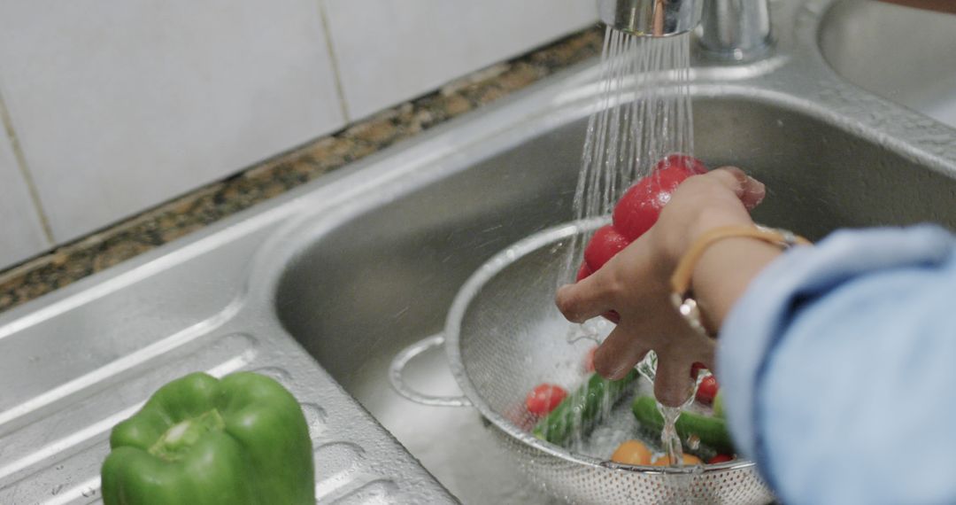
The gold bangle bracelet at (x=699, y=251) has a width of 5.6 centimetres.
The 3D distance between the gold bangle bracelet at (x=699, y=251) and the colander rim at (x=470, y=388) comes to 31.9 centimetres.
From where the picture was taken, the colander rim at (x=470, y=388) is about 104.4 centimetres away.
